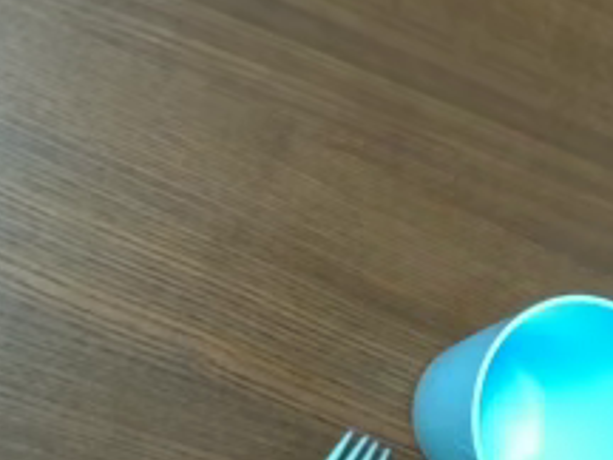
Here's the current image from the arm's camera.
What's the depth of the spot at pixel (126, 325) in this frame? The spot at pixel (126, 325) sits about 33.1 cm away.
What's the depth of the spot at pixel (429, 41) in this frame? The spot at pixel (429, 41) sits about 37.7 cm away.
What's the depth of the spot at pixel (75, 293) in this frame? The spot at pixel (75, 293) sits about 32.8 cm away.
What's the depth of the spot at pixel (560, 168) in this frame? The spot at pixel (560, 168) sits about 38.1 cm away.
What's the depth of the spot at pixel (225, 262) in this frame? The spot at pixel (225, 262) sits about 34.2 cm away.
